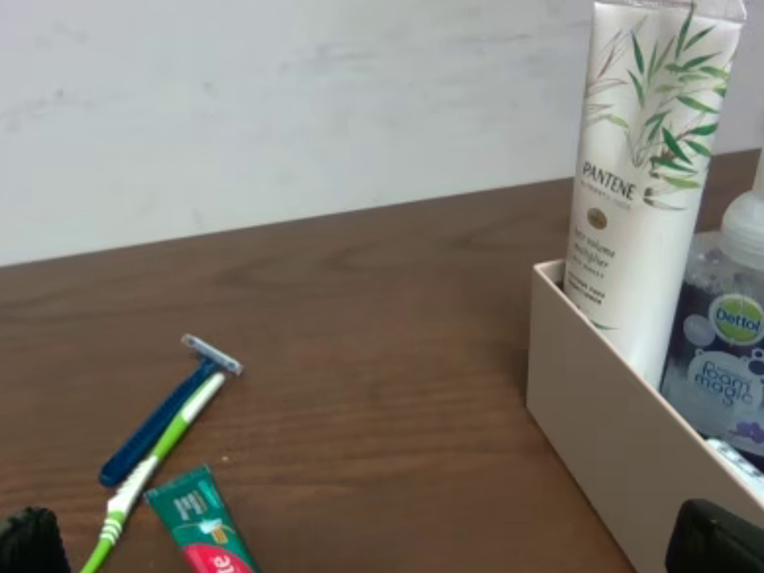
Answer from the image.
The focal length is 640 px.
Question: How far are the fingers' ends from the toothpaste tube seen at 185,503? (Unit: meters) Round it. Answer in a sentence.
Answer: From the fingertips, the distance to the toothpaste tube seen at 185,503 comes to 0.24 m.

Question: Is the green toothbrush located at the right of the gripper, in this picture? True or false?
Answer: false

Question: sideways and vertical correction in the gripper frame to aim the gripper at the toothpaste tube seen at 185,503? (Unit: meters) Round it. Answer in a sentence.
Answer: Aligning the claw with the toothpaste tube seen at 185,503 in the gripper frame takes 0.08 m left and 0.15 m down.

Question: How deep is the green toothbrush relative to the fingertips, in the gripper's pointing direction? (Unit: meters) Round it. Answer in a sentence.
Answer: The axial distance from the jaws to the green toothbrush is 0.18 m.

